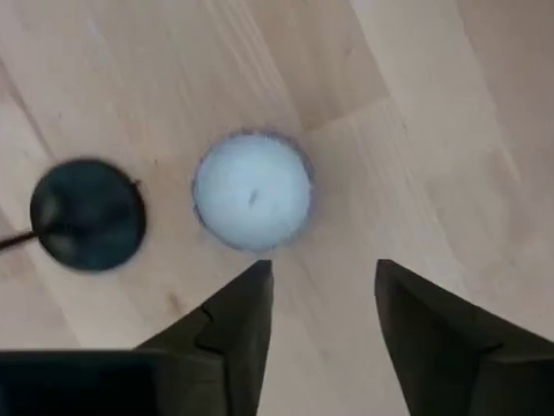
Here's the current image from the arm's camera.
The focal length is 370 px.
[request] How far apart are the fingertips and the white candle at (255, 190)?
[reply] 8.0 cm.
